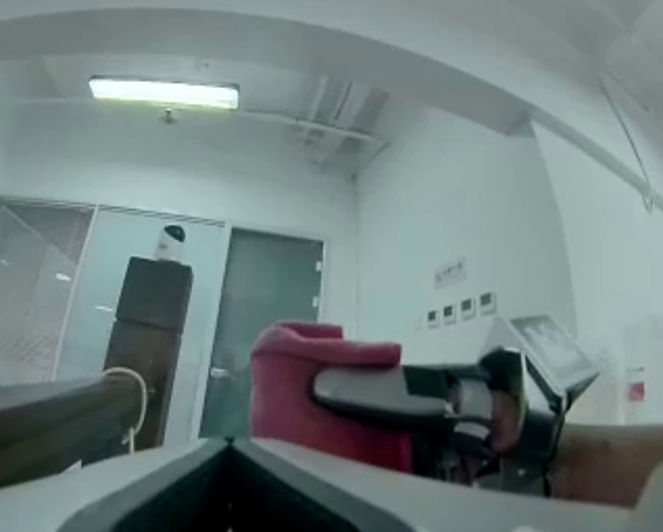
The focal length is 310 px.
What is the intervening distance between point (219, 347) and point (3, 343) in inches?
71.10

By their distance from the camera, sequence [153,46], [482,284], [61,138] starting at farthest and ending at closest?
[61,138] → [482,284] → [153,46]

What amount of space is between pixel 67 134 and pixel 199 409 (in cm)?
278.3

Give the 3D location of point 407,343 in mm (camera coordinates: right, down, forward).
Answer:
(430, 418, 1774)

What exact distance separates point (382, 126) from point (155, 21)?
6.826ft

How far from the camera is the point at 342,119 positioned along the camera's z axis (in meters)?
2.675

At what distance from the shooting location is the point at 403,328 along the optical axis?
6.082 ft

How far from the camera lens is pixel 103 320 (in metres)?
1.891

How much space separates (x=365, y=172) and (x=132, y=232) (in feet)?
6.764

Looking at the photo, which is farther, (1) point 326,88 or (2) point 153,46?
(1) point 326,88

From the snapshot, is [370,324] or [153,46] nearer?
[153,46]

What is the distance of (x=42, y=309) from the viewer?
173.3cm

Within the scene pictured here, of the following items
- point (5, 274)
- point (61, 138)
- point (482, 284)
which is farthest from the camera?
point (61, 138)

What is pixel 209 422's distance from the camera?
79.14 inches

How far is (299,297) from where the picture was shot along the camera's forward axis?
252.0 cm

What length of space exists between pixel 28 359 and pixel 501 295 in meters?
2.982

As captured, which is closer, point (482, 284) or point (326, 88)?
point (482, 284)

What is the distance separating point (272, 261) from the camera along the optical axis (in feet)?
8.289

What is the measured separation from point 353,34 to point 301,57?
0.187 metres

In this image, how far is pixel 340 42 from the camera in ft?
3.113

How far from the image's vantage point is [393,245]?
216.2 centimetres

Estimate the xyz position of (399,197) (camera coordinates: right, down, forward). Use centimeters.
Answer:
(46.2, -45.9, 218.7)

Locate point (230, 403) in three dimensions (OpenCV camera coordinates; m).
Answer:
(-0.704, 1.028, 2.109)
